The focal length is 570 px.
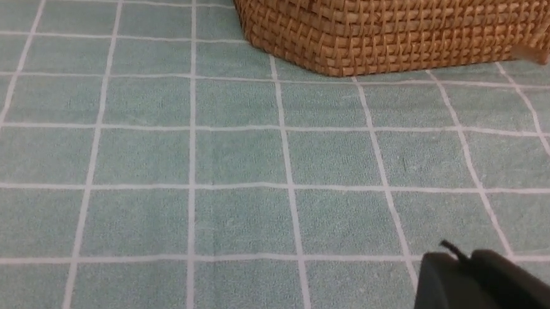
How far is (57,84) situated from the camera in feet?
0.993

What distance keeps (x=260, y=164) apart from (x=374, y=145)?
6.3 centimetres

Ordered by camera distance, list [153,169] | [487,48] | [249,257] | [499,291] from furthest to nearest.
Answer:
[487,48] > [153,169] > [249,257] > [499,291]

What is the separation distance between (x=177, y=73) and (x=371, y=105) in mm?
111

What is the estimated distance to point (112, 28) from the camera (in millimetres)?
345

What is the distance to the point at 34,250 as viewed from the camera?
0.230m

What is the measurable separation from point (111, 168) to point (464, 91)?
0.672 ft

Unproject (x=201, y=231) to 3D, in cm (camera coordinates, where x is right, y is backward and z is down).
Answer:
(-3.2, -24.8, 3.4)

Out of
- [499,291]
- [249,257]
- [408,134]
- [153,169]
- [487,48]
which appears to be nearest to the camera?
[499,291]

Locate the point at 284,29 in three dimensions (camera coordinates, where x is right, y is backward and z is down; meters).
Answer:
(0.006, -0.328, -0.072)

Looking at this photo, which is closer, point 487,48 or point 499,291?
point 499,291

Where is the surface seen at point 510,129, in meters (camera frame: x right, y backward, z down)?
(0.128, -0.320, -0.013)

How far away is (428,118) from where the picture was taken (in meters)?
0.318

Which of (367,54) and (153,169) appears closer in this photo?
(153,169)

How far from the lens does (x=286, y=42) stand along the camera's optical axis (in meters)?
0.333

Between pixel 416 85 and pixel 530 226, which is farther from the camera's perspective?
pixel 416 85

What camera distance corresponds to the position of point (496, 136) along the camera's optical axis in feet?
1.035

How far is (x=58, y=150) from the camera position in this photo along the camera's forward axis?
269mm

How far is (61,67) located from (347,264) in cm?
19.0

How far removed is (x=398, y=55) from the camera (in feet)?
1.104

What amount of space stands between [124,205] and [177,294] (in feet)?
0.169

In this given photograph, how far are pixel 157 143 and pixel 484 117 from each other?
7.10 inches

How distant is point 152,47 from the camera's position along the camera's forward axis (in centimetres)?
33.6
